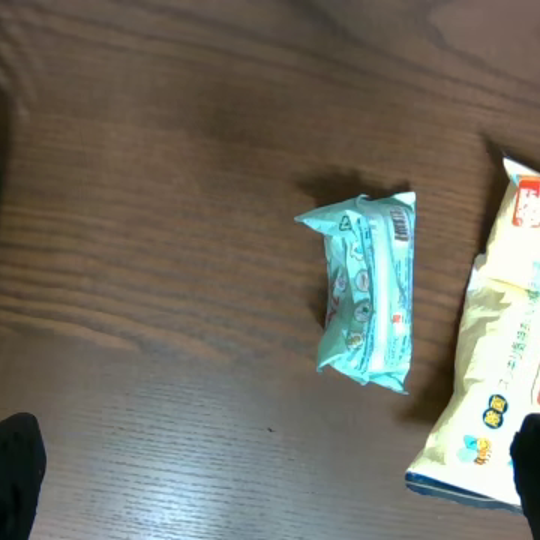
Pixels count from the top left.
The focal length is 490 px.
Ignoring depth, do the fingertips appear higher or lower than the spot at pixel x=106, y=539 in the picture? higher
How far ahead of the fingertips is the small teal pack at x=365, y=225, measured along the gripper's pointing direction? 19.3 centimetres
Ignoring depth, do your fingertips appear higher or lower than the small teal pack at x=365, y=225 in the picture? lower
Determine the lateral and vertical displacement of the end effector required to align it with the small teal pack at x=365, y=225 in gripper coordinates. 5.3 centimetres right and 2.8 centimetres down
